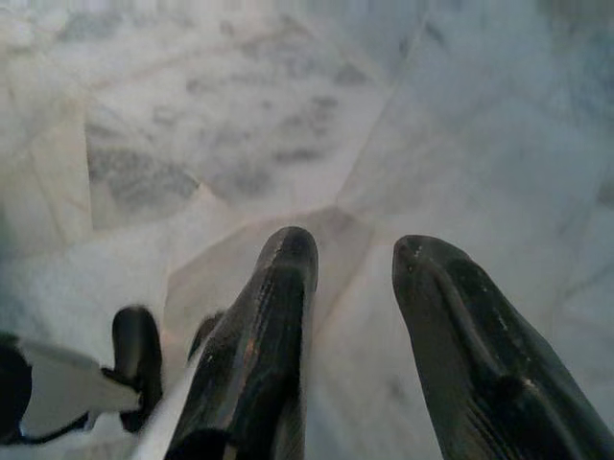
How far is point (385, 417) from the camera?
624mm

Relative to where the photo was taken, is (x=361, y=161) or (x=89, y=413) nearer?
(x=89, y=413)

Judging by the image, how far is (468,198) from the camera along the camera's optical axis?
0.648m

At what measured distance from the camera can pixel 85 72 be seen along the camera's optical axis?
667 millimetres

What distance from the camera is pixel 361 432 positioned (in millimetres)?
622

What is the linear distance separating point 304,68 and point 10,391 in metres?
0.585

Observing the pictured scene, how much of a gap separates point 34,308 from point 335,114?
597 mm

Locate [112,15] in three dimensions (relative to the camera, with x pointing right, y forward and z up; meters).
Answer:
(-0.344, 0.674, 0.370)

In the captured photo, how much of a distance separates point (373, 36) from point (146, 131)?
16.60 inches

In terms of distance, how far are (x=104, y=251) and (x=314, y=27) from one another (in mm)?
522

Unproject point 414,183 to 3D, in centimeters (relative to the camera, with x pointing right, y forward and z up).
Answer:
(17.8, 64.8, 7.2)

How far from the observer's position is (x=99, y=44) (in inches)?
26.38

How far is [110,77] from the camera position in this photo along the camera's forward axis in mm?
665

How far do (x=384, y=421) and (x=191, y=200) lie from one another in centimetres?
47.9

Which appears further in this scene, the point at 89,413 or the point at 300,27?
the point at 300,27

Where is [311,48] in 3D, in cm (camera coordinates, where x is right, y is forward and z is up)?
(0.5, 66.3, 30.6)

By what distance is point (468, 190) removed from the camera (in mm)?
649

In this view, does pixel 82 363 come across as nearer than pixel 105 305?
Yes

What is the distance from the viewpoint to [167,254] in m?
0.642

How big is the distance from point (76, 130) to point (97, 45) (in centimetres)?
15.5

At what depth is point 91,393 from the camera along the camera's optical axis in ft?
1.445
